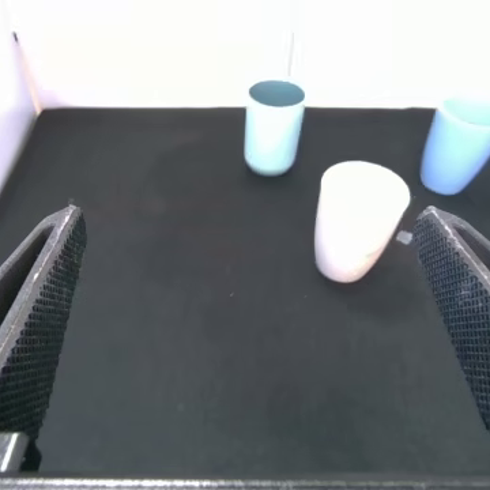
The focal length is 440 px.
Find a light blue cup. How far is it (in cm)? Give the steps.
Position in the image: (463, 144)
Edges: (430, 127), (488, 159)
Apparent span = sqrt((488 - 430)^2 + (159 - 127)^2) = 66 px
Actual span ≈ 7.2 cm
Depth = focal length * actual span / apparent span = 440 * 7.2 / 66 = 48.0 cm
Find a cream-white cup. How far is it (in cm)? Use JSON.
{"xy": [358, 219], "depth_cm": 37.4}
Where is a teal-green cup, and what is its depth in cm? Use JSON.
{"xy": [274, 128], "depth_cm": 51.4}
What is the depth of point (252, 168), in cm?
56.9
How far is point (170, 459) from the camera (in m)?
0.33
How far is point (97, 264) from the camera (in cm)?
46.6
